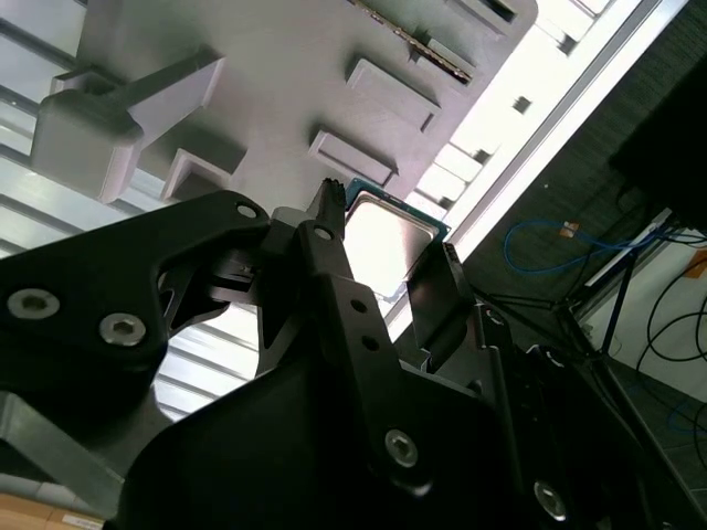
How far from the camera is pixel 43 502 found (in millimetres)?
787

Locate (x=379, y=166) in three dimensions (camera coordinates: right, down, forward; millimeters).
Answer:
(17, -62, 280)

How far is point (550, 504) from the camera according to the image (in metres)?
0.067

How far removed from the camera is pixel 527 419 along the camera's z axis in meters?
0.082

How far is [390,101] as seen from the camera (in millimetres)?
258

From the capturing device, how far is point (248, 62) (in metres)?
0.255

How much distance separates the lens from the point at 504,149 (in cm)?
29.1

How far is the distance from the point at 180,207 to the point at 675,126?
1.381 m

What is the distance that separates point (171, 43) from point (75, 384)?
247 millimetres

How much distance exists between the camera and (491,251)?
1356 mm

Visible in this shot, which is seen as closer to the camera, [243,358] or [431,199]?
[431,199]

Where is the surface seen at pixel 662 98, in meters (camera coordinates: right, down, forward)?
(0.784, -0.415, 1.094)

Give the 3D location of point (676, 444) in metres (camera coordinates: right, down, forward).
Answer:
(1.335, 0.751, 1.782)

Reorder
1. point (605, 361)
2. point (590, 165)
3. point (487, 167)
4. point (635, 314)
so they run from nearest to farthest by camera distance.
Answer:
point (487, 167) < point (605, 361) < point (590, 165) < point (635, 314)

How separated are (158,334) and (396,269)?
103mm

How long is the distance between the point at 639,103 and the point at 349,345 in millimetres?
1325

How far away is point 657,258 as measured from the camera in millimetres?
1189

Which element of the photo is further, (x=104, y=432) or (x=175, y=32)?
(x=175, y=32)

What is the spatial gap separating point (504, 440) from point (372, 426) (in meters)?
0.028

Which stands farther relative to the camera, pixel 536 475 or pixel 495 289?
pixel 495 289

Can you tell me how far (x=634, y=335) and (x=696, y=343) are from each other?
8.45 inches

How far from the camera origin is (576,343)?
1217mm

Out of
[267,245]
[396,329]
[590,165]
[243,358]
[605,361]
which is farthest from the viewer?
[590,165]
